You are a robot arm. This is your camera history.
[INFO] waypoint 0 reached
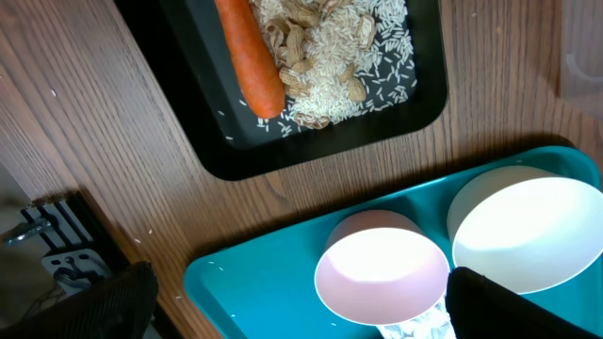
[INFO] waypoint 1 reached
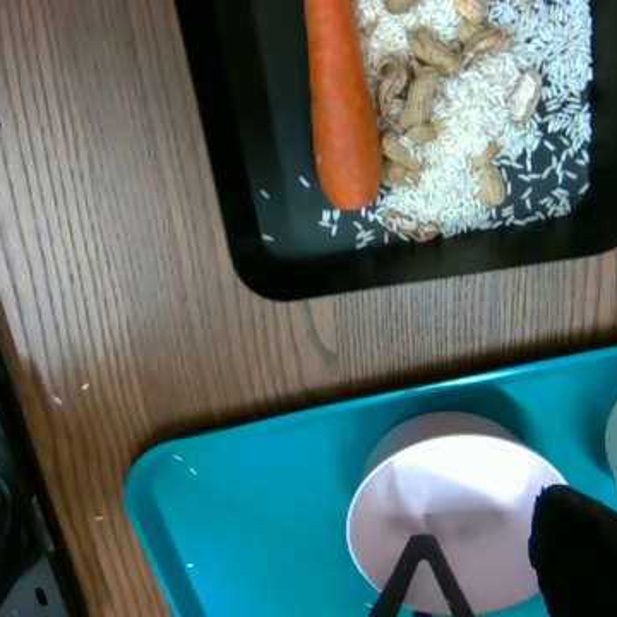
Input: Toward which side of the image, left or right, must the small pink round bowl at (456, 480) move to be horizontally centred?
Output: Left.
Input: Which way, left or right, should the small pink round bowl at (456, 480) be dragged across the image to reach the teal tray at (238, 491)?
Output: Left.
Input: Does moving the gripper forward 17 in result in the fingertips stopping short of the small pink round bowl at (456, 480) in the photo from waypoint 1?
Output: No.
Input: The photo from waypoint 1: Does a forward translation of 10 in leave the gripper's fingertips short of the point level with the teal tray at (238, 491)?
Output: No.
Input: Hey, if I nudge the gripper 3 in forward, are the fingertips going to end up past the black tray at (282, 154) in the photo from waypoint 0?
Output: No.
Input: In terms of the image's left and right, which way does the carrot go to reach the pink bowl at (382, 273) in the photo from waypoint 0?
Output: Right.
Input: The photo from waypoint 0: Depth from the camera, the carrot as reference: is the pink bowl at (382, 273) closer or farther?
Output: Farther.
